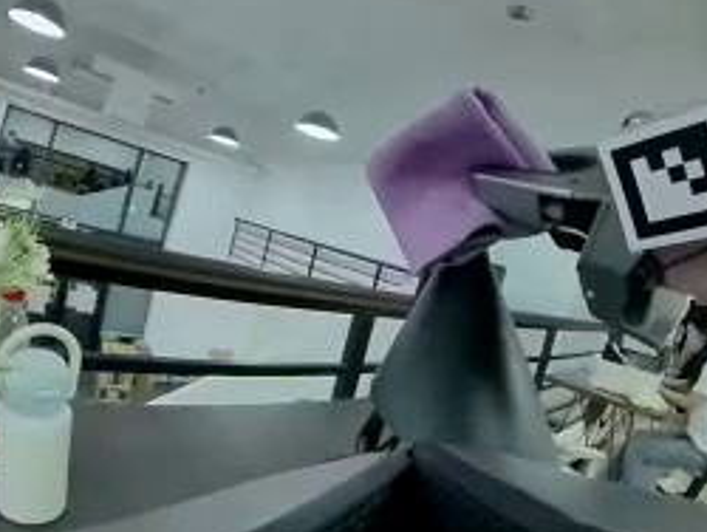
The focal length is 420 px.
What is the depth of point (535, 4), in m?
3.308
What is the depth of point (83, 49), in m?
4.573
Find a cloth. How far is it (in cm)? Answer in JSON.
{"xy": [419, 174], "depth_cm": 33.9}
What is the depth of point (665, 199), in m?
0.191
